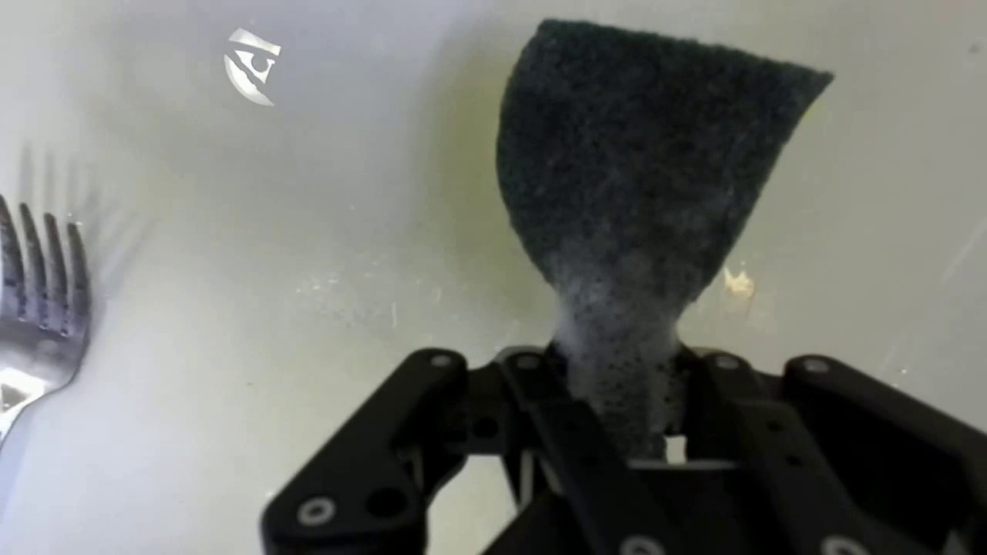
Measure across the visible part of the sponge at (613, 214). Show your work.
True span ≈ 5.6 cm
Opposite edges: (497, 163), (722, 262)
Span in the image = √((722 − 497)² + (262 − 163)²) = 246 px
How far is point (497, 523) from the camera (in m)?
0.221
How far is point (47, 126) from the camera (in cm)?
16.9
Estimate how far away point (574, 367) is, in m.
0.136
